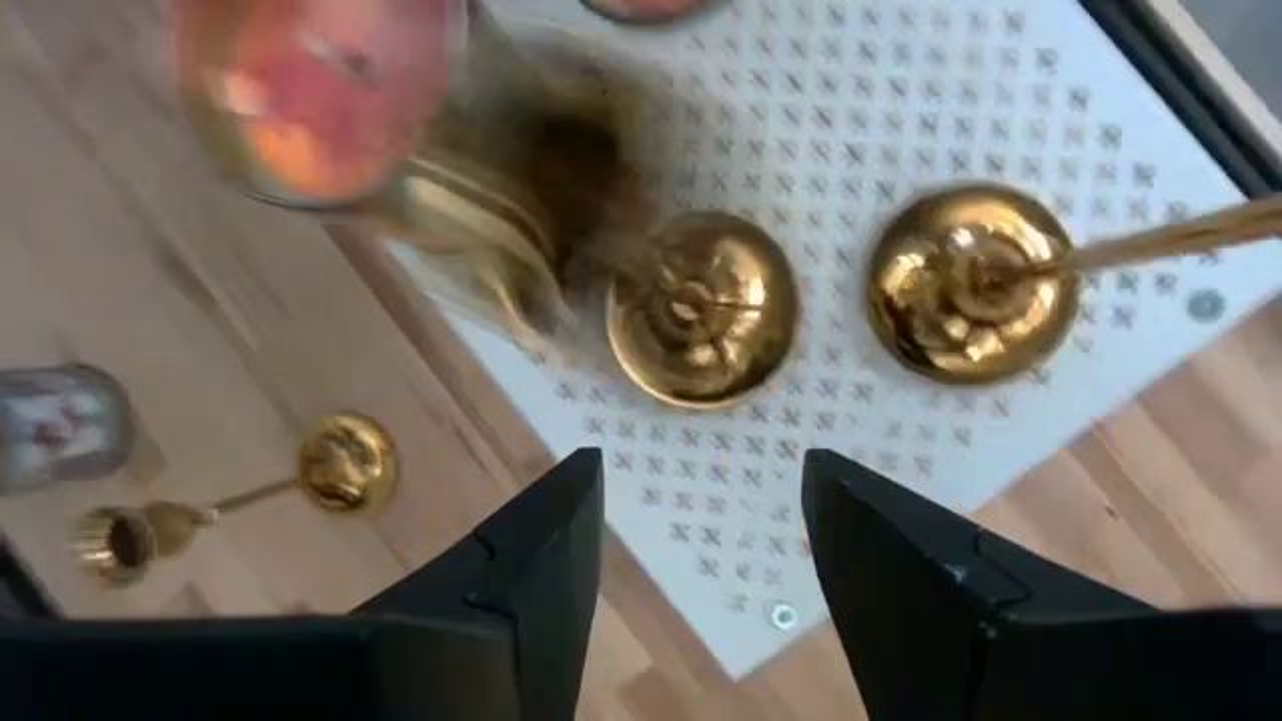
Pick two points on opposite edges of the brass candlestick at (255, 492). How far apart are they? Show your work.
Physical size: about 16.3 cm
Endpoints: (73, 547), (394, 451)
Size in the image = sqrt((394 - 73)^2 + (547 - 451)^2) = 335 px
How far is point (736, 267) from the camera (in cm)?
21.6
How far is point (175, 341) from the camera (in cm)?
42.2
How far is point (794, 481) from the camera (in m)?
0.227
